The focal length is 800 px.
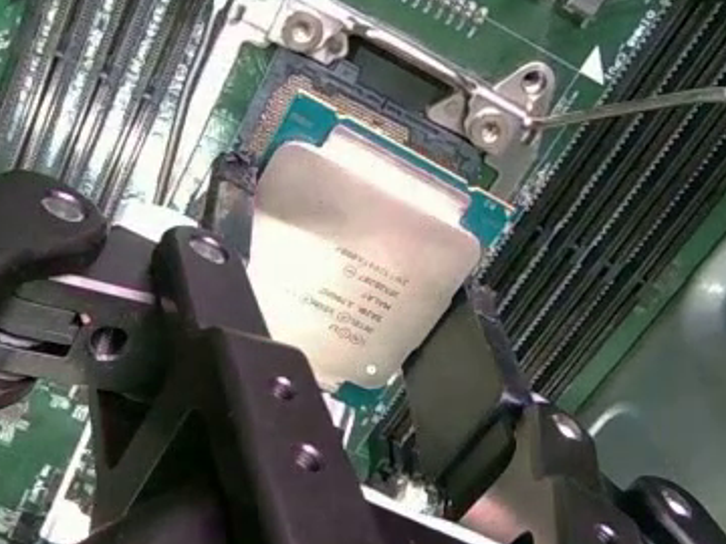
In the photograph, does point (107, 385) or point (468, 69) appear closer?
point (107, 385)

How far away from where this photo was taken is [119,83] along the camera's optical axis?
173 mm

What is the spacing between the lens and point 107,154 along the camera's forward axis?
7.07 inches

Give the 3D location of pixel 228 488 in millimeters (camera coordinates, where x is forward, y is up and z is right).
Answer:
(76, -21, -13)

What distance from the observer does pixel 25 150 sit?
17.7 centimetres

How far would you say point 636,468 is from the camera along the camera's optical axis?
7.83 inches

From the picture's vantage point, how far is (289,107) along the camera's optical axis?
0.461 feet

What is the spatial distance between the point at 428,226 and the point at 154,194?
0.07 metres

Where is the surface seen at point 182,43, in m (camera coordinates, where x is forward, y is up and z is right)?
(0.171, 0.049, -0.039)

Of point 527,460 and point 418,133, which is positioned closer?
point 527,460

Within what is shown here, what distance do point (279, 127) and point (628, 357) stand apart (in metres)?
0.12

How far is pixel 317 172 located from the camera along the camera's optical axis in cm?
14.1

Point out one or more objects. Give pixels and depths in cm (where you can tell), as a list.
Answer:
- thin wire locking lever (696, 97)
- cpu (361, 275): 15.1 cm

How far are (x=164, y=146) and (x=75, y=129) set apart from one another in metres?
0.02

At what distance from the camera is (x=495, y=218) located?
0.15 m

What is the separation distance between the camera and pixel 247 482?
7.3cm

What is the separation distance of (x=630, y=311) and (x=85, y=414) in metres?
0.15

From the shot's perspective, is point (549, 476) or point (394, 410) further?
point (394, 410)
